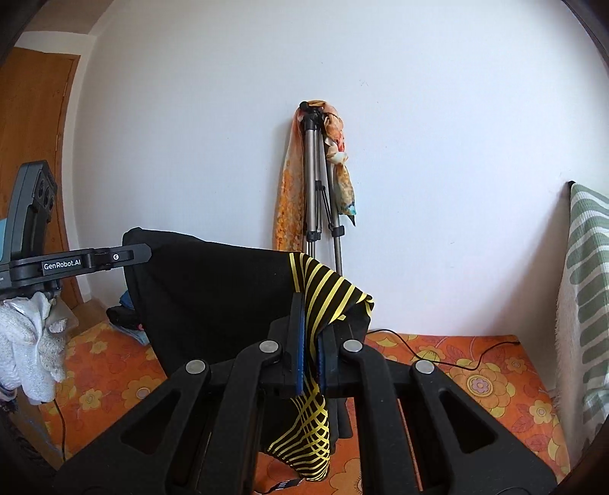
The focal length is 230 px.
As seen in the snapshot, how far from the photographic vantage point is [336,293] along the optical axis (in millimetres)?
105

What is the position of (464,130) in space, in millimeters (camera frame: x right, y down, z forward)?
(325, -227, 360)

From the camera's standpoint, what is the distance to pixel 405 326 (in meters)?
0.503

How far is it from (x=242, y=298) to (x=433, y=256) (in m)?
0.429

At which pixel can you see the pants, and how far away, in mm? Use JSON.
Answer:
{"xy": [213, 293], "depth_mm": 166}

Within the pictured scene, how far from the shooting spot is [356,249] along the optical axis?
500mm

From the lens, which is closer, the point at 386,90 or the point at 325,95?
the point at 386,90

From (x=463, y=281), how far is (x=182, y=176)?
790mm

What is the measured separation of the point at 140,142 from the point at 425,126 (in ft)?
2.945

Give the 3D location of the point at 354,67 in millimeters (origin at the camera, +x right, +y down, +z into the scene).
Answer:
(105, -374, 398)

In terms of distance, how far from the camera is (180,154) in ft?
1.946

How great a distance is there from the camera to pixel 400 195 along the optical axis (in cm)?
44.2

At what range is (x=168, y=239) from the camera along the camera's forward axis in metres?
0.189

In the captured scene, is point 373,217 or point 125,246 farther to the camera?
point 373,217

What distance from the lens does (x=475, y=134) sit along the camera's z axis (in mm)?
354

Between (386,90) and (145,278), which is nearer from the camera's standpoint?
(145,278)

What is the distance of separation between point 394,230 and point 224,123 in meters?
0.489

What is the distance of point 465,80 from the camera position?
12.73 inches
